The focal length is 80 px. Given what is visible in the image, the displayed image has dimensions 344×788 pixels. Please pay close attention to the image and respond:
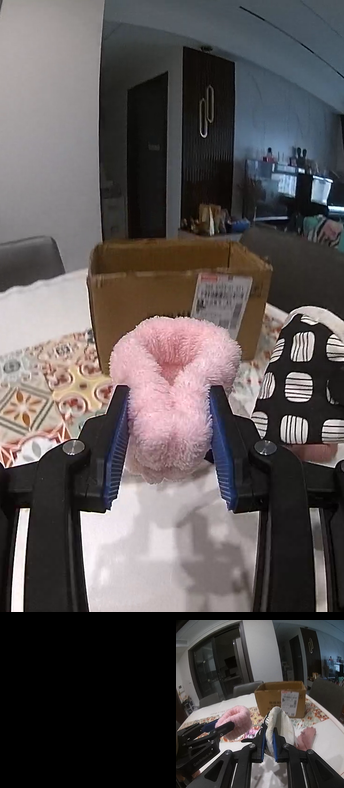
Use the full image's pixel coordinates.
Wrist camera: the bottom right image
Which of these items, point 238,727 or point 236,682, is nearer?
point 238,727

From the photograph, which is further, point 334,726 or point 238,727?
point 334,726

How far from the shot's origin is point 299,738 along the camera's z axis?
9.06 inches

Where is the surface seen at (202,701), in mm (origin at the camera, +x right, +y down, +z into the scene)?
(-802, -49, 901)

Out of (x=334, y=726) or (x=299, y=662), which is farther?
(x=299, y=662)

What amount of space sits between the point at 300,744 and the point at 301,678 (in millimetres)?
3170

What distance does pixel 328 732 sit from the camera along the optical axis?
227 mm

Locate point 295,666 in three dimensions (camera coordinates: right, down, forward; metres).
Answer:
(1.519, -1.670, 3.001)

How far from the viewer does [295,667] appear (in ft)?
9.787

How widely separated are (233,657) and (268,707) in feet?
12.350

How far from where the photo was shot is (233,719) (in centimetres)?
14.7

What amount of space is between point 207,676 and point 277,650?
1.687m

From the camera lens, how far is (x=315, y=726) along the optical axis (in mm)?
281

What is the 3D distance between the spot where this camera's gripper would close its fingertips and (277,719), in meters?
0.024

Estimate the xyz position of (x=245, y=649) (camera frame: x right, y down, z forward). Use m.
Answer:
(-0.304, -1.069, 1.277)

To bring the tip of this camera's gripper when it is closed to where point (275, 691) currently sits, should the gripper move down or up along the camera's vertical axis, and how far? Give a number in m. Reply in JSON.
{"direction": "up", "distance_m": 0.099}

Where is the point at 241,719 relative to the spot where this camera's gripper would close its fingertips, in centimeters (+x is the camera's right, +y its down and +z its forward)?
(-5.1, -1.5, 2.7)

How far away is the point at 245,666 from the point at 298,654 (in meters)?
2.242

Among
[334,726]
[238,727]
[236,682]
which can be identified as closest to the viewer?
[238,727]

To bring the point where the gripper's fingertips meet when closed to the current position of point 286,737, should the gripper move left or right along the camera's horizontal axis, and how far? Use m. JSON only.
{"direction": "right", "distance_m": 0.030}

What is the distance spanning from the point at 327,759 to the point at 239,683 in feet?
12.180

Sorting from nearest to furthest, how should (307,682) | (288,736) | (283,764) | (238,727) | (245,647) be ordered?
(288,736) < (238,727) < (283,764) < (245,647) < (307,682)

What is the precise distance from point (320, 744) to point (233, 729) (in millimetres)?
293

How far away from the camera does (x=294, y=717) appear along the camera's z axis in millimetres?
367

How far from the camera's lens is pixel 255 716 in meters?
0.462

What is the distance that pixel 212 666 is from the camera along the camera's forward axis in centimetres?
149.8

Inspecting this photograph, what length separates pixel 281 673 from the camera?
151.4cm
